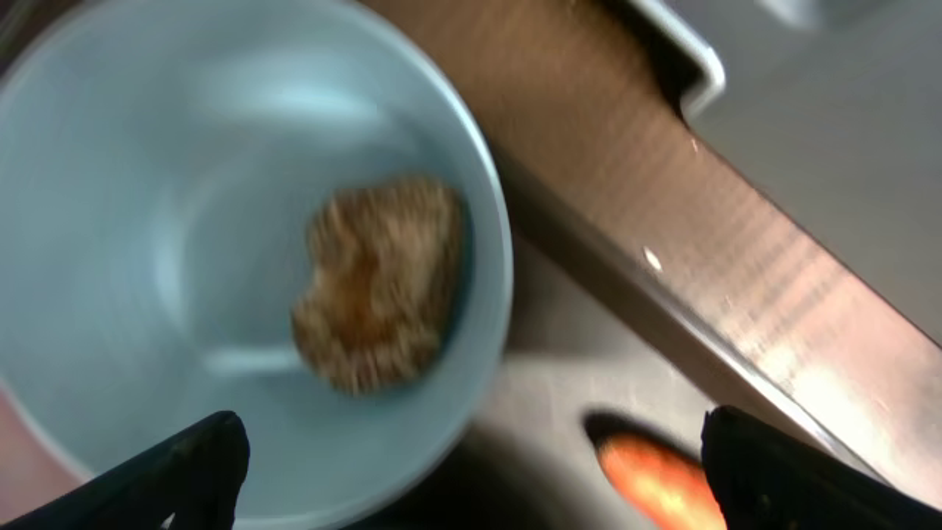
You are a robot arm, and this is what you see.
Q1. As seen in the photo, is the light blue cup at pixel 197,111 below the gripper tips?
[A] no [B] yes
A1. [A]

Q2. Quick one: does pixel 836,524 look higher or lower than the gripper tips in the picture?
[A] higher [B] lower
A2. [B]

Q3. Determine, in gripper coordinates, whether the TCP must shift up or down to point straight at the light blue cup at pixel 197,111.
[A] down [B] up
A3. [B]

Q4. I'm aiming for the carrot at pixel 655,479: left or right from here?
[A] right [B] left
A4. [A]

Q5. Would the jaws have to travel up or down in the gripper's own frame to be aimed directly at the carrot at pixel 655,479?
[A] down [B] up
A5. [A]

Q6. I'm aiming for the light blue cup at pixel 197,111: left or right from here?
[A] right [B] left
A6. [B]

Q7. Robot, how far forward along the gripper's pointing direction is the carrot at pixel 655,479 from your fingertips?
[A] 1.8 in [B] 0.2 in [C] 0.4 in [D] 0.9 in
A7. [D]

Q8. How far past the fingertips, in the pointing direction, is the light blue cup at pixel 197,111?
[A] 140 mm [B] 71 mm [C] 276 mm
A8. [B]

